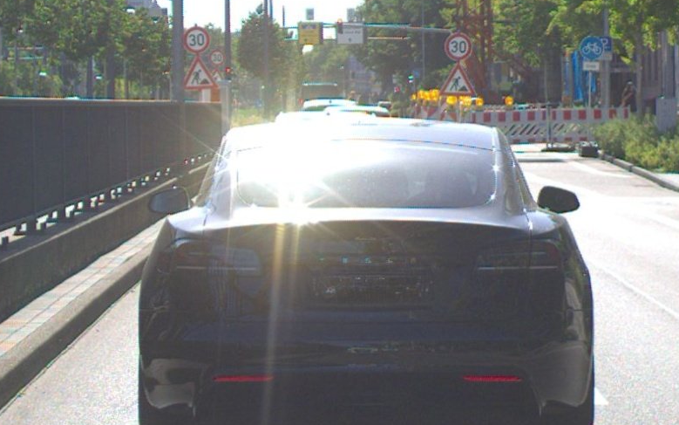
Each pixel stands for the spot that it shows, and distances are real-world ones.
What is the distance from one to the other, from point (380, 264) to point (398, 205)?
371 mm

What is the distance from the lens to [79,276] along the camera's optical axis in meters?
21.7

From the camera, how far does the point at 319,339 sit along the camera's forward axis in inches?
464

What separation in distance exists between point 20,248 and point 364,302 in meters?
8.20

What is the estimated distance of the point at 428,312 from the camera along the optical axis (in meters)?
11.9

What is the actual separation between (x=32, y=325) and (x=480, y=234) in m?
6.81

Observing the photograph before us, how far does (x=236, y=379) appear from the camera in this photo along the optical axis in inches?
462

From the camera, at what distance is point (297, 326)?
11758mm

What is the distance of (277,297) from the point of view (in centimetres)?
1175

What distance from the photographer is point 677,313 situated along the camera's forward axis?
22104 mm

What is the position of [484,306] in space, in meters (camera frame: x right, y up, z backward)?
(0.57, -0.37, -11.75)

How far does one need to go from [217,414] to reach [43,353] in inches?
182

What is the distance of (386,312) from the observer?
39.0 feet

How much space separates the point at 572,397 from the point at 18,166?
8.49 metres

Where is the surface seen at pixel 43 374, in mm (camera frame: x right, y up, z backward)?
(-1519, -825, -15369)

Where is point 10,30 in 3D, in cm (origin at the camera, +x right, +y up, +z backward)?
(-846, 466, -7696)

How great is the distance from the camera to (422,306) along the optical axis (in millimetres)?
11835

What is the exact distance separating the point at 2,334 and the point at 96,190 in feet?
25.9
